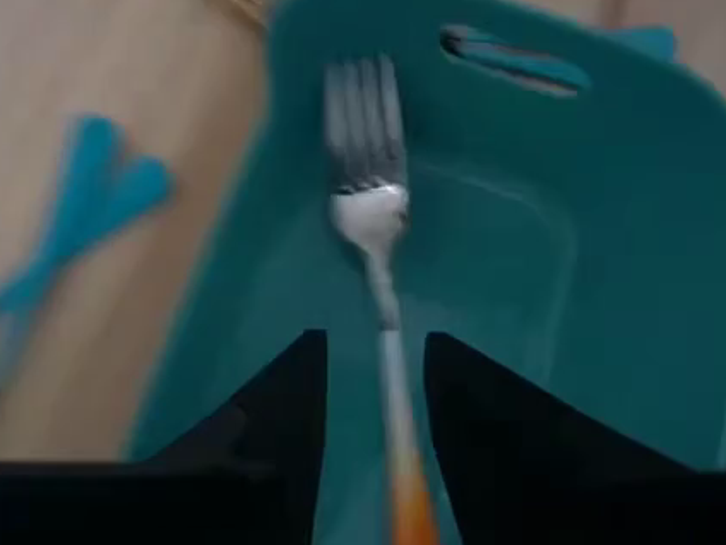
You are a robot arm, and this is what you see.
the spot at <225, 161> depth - 0.229 m
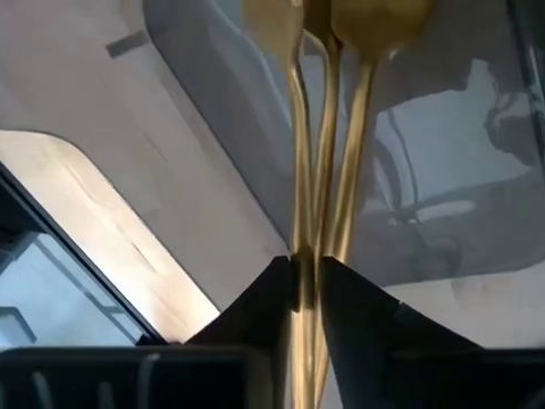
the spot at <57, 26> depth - 0.162 m
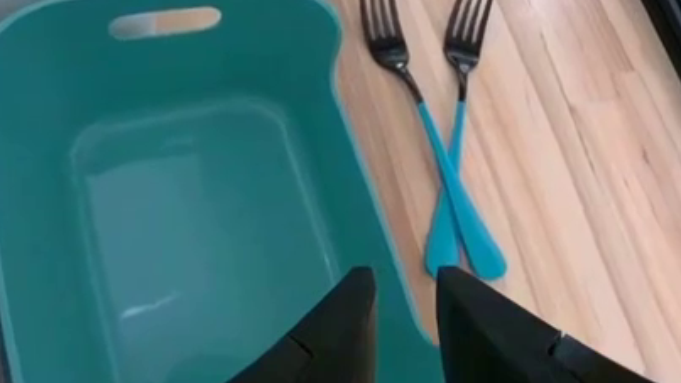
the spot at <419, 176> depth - 0.318 m
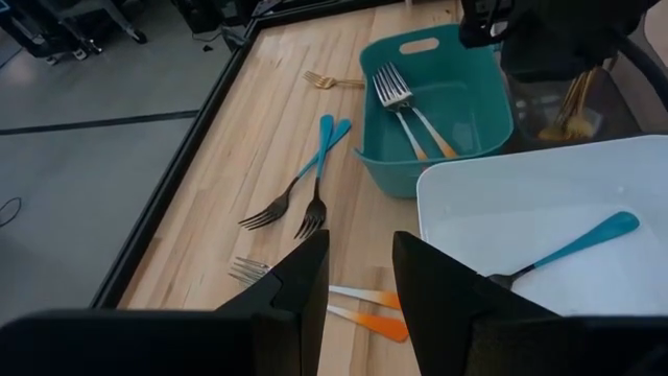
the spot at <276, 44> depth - 0.661 m
